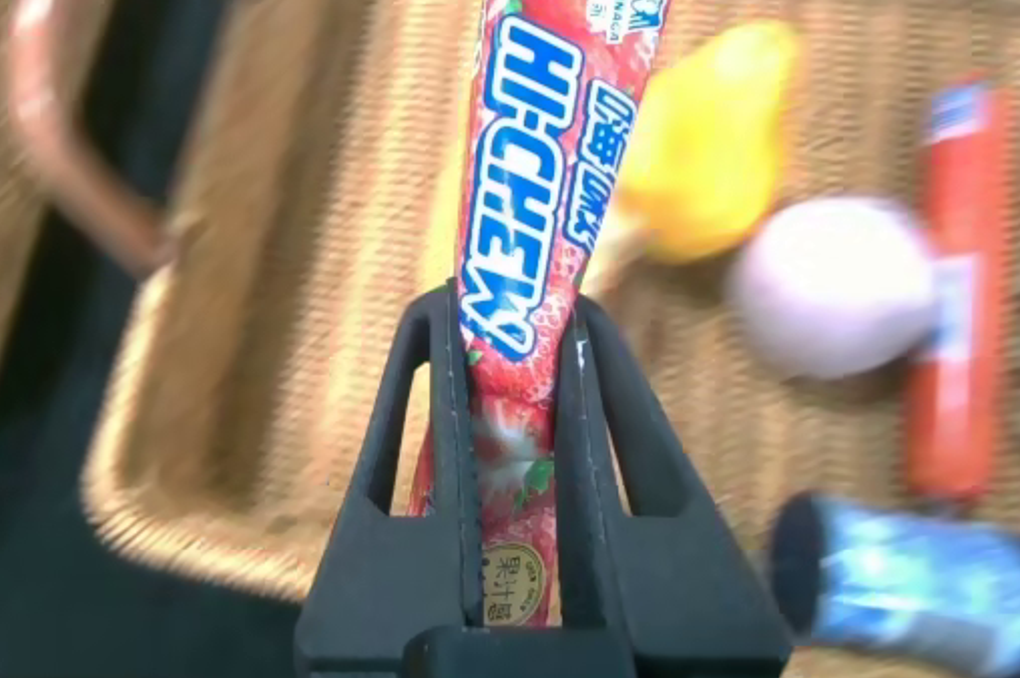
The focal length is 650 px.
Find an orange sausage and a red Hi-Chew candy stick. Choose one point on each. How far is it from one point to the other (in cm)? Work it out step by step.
Orange sausage: pixel (954, 396), depth ≈ 23.3 cm
Red Hi-Chew candy stick: pixel (571, 31), depth ≈ 10.6 cm
Gap across the image ≈ 17.6 cm
Depth gap = 23.3 - 10.6 = 12.7 cm
Distance = √(gap across the image² + depth gap²) = √(17.6² + 12.7²) = 21.7 cm
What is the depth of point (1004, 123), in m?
0.252
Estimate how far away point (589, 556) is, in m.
0.088
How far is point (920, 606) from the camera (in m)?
0.198
